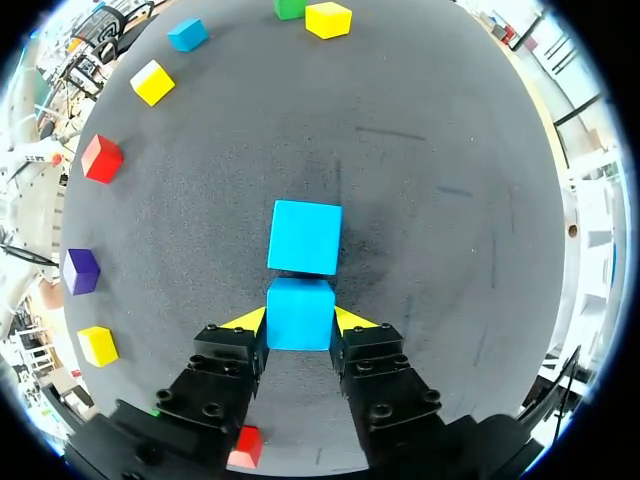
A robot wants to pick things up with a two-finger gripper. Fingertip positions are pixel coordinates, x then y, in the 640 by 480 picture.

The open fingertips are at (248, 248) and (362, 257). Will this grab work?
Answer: Yes

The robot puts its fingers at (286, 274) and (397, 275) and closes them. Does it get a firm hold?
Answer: No

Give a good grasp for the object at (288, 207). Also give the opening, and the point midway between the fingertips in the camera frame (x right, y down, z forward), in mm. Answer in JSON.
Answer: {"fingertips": [[258, 233], [355, 244]], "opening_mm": 52, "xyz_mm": [0, 3, 111]}

